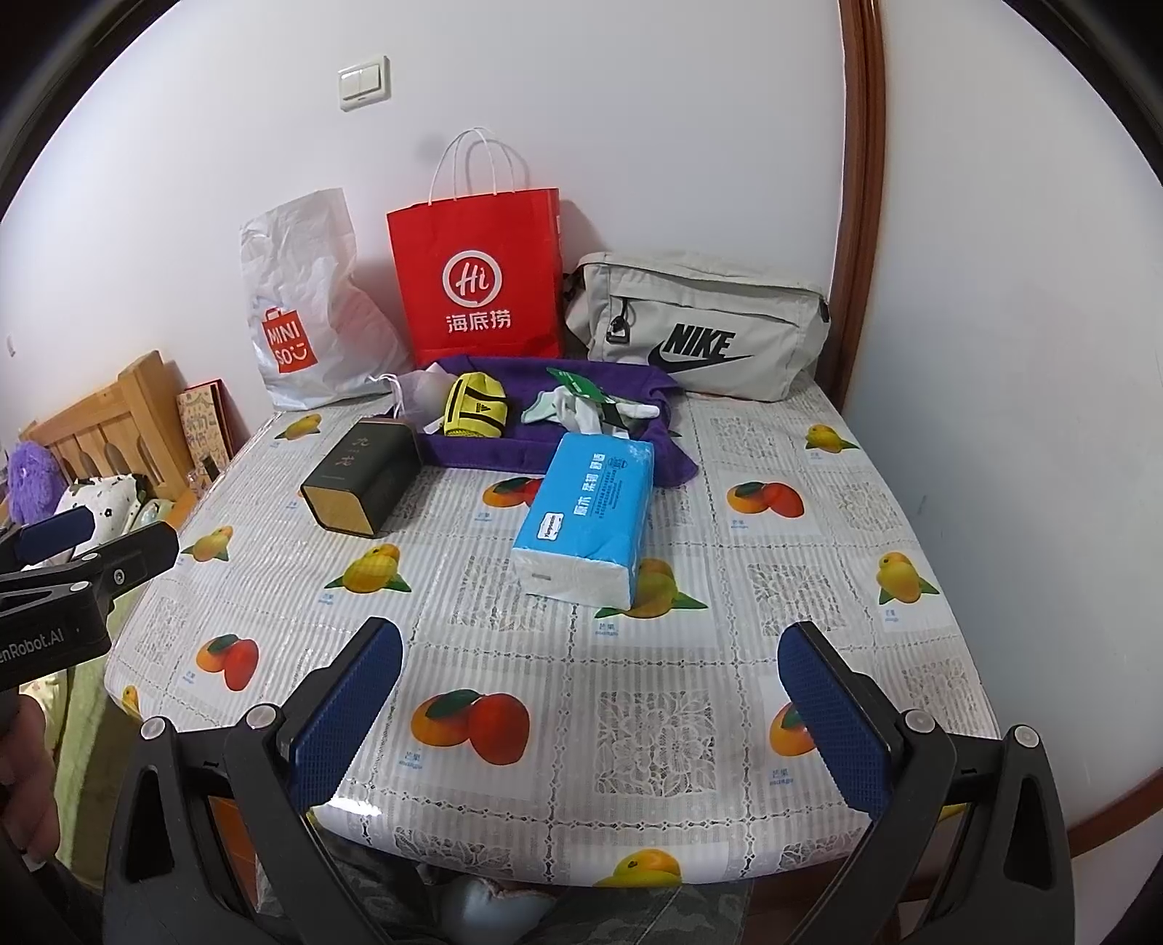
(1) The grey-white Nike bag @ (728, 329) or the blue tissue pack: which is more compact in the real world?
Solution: The blue tissue pack.
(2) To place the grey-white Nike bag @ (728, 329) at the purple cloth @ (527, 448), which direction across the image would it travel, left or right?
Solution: Left.
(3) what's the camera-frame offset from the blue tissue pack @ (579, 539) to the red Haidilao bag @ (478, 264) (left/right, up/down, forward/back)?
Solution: 14.5 cm left / 34.7 cm up / 21.7 cm forward.
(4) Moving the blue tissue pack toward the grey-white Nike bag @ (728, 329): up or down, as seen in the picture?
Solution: Up.
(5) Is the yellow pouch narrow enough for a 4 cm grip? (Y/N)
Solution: N.
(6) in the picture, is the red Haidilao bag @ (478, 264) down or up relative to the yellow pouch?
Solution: Up.
